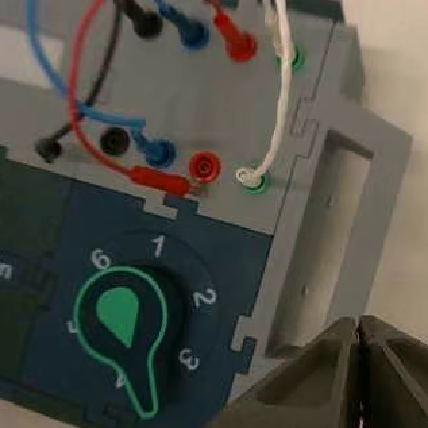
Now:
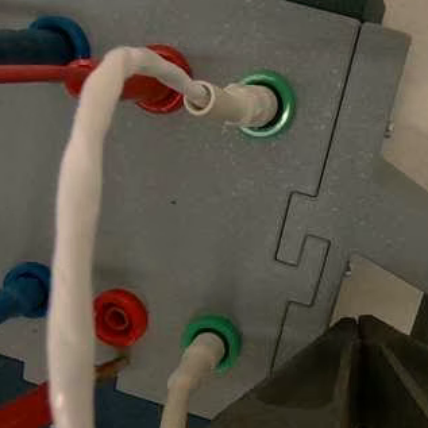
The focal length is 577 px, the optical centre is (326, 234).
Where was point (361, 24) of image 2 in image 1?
[334, 23]
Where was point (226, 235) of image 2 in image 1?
[266, 120]
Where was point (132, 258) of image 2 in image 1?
[217, 135]
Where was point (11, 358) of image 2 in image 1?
[136, 197]
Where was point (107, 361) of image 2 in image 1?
[195, 192]
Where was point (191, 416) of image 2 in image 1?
[238, 226]
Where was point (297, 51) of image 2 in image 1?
[306, 34]
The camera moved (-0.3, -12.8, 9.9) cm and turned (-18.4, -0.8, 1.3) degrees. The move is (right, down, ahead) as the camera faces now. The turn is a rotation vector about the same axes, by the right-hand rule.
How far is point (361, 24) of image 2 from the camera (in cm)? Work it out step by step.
In image 1: (334, 23)
Lens distortion: small
Without the rotation = (334, 23) rotated by (18.4, 0.8, -1.3) degrees = (336, -225)
Parallax in y = -225 - 24 = -249 px
Pixels from centre = -225 - 234 = -459 px
Depth = (focal length * move down - pixels from centre * move ahead) / parallax = (577 * (-12.8) - (-459) * 9.9) / (-249) = (-7385.6 - (-4544.1)) / (-249) = -2841.5 / (-249) = 11.4 cm
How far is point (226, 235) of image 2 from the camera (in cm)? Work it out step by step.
In image 1: (266, 120)
Lens distortion: small
Without the rotation = (266, 120) rotated by (18.4, 0.8, -1.3) degrees = (262, -92)
Parallax in y = -92 - 235 = -327 px
Pixels from centre = -92 - 234 = -326 px
Depth = (focal length * move down - pixels from centre * move ahead) / parallax = (577 * (-12.8) - (-326) * 9.9) / (-327) = (-7385.6 - (-3227.4)) / (-327) = -4158.2 / (-327) = 12.7 cm
